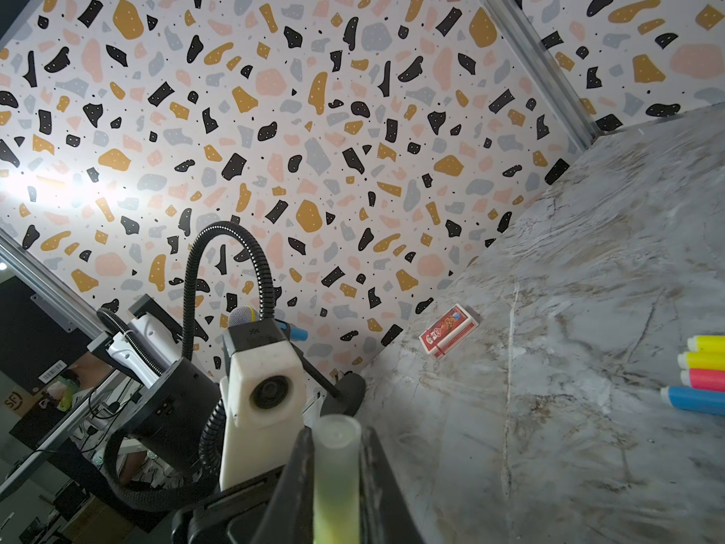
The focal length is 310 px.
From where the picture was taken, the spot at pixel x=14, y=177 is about 56.3 cm away.
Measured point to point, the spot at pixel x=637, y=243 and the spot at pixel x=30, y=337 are 113.3 cm apart.
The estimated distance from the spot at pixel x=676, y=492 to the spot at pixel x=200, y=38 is 86.6 cm.
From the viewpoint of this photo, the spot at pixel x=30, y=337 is 63.7 cm away.
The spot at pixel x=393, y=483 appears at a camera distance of 7.2 cm.
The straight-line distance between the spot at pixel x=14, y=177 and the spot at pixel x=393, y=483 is 90.2 cm.
